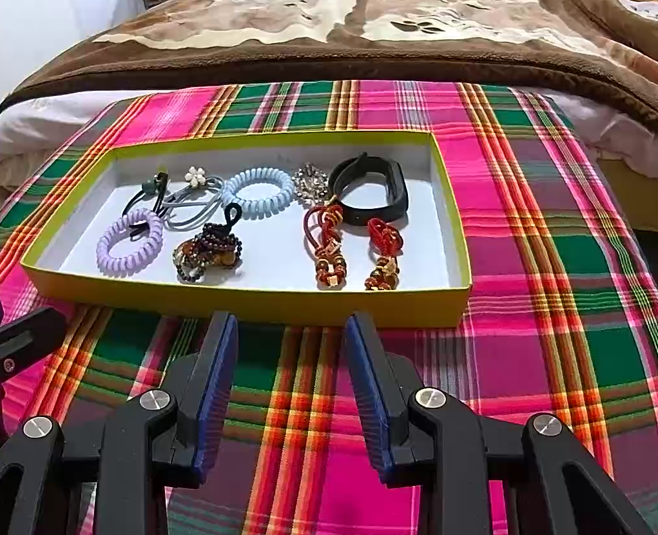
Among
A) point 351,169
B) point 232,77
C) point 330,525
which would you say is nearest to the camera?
point 330,525

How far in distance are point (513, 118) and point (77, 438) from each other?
415 millimetres

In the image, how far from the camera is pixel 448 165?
0.308 metres

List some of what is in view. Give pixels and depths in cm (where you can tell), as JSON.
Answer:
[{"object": "purple coil hair tie", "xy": [131, 242]}, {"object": "light blue coil hair tie", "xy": [260, 193]}, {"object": "dark beaded bracelet", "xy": [209, 248]}, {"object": "black band", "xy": [372, 192]}, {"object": "shallow yellow-rimmed tray", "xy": [240, 298], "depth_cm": 19.8}]

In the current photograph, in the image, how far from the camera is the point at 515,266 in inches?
9.10

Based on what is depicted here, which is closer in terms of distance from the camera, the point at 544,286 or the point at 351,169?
the point at 544,286

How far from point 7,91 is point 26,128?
3.368 ft

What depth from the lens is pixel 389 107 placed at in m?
0.380

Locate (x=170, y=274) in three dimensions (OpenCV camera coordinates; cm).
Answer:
(-10.2, 0.6, 24.2)

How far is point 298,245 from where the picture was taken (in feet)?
0.837

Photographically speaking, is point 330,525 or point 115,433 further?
point 330,525

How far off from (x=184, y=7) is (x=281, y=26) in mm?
512

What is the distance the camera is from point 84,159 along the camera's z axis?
0.366 metres

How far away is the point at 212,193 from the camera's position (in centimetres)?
29.8

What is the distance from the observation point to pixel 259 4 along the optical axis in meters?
1.029

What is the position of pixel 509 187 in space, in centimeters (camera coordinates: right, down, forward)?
(14.2, -5.9, 28.2)

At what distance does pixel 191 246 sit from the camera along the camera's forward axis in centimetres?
24.0

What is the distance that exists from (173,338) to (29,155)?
2.268 feet
